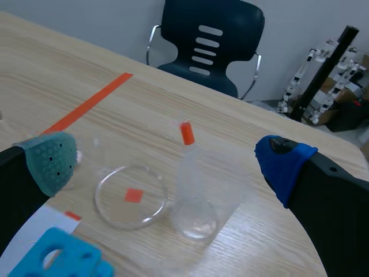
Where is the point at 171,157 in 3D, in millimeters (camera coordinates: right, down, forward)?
(-27, 32, 361)

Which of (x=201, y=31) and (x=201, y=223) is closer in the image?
(x=201, y=223)

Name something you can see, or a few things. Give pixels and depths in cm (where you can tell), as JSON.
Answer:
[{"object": "red-capped tube", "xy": [187, 147], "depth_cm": 23.5}, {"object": "beaker", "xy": [199, 202]}]

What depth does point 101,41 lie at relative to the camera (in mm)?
1171

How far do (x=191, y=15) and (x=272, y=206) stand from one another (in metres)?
0.927

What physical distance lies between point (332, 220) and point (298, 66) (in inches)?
73.81

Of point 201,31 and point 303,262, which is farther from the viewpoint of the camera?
point 201,31

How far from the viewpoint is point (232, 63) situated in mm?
1498

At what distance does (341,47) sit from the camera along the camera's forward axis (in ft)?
4.674

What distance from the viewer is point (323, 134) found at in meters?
0.508

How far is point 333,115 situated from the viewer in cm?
194.3

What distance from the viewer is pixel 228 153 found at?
395 millimetres

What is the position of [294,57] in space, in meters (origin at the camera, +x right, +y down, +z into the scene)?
(0.764, -0.576, 1.600)

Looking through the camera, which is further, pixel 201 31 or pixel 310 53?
pixel 310 53

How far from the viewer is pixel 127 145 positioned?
35.9cm

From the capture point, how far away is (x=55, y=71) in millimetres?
455

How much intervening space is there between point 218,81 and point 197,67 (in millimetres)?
135
